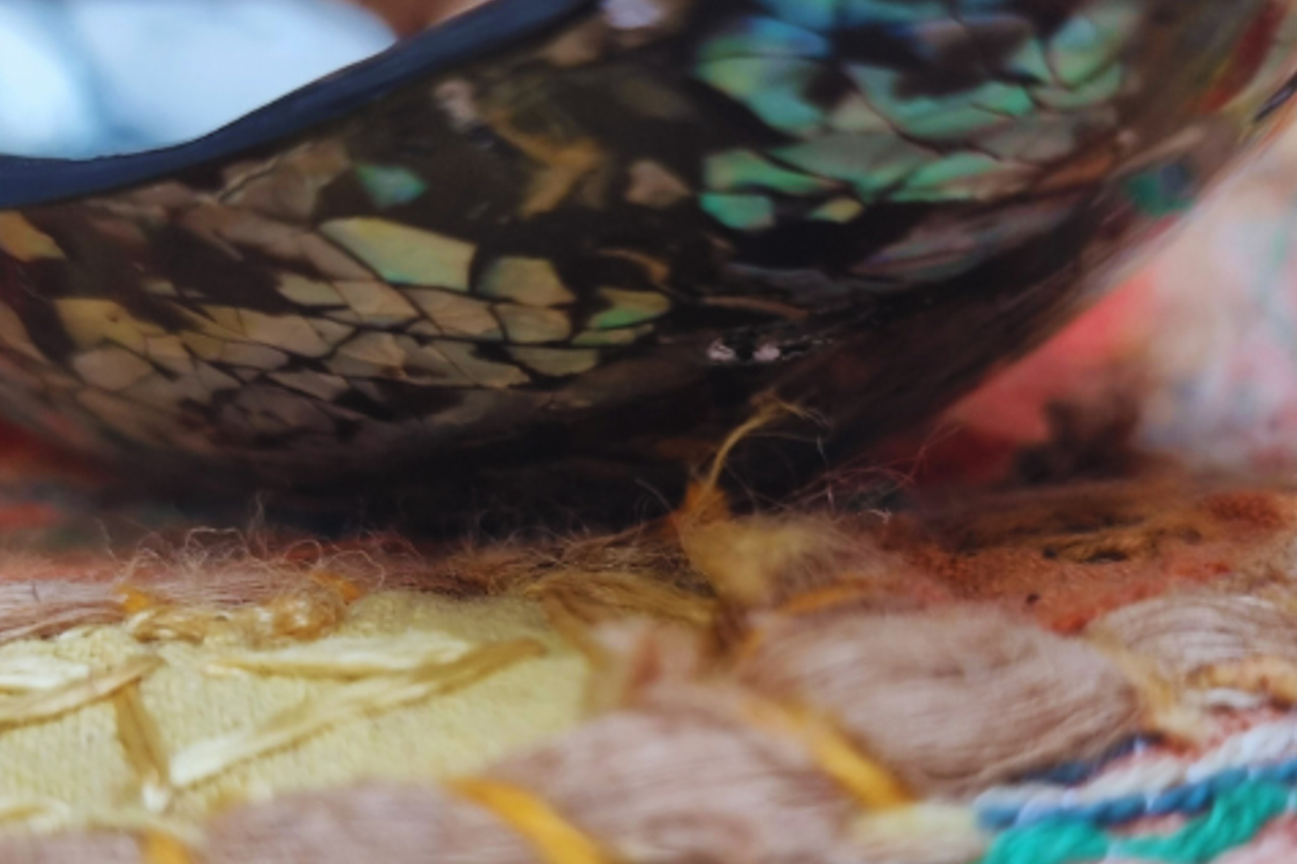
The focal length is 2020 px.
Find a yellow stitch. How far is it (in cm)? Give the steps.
Location: (341, 710)
Endpoints: (170, 772), (538, 641)
Apparent size = √((538 - 170)² + (772 - 641)²) = 391 px
True size ≈ 2.1 cm
Distance from the camera = focal length × true size / apparent size = 2020 × 2.1 / 391 = 10.8 cm
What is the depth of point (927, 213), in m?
0.103
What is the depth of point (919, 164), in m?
0.100
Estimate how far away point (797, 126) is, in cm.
9.7
